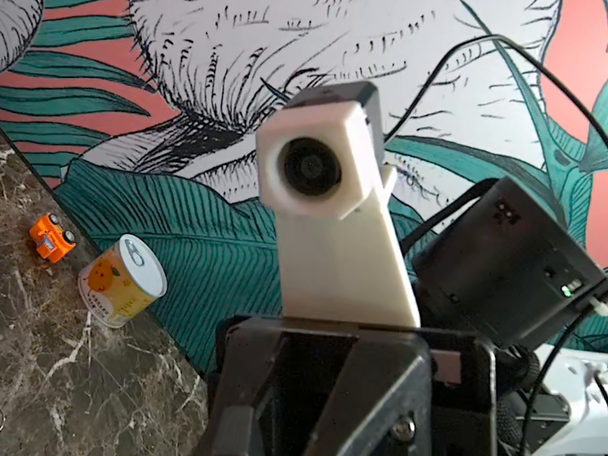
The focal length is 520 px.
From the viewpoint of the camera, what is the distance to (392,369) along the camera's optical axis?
16.1 cm

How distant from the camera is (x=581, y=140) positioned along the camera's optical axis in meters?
0.68

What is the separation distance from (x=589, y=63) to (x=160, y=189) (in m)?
0.53

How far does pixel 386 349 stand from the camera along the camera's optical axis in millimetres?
169

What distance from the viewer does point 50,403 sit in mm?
414

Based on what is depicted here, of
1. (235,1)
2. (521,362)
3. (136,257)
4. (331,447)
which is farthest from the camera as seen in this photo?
(235,1)

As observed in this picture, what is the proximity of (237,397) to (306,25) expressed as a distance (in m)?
0.54

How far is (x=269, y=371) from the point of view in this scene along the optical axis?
168mm

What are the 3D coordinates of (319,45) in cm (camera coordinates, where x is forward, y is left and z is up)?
(63.0, -1.3, 20.4)

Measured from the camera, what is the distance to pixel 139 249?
56.6 centimetres

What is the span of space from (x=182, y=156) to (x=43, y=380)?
1.071 feet

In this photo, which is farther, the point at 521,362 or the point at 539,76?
the point at 539,76

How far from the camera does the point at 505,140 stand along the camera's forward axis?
2.216ft

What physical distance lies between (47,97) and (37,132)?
46mm

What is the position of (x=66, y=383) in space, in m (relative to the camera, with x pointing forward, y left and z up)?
(0.443, 0.214, -0.129)

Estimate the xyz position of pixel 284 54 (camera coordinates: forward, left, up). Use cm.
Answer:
(63.2, 2.9, 19.6)

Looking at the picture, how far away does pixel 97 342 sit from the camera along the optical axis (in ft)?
1.68

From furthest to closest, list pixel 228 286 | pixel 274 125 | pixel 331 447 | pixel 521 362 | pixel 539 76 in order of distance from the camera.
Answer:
1. pixel 228 286
2. pixel 539 76
3. pixel 521 362
4. pixel 274 125
5. pixel 331 447

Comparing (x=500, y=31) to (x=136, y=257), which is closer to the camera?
(x=136, y=257)

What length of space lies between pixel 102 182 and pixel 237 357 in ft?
1.84

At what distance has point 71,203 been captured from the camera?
0.67 metres

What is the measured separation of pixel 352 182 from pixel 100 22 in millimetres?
562

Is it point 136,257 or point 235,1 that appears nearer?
point 136,257
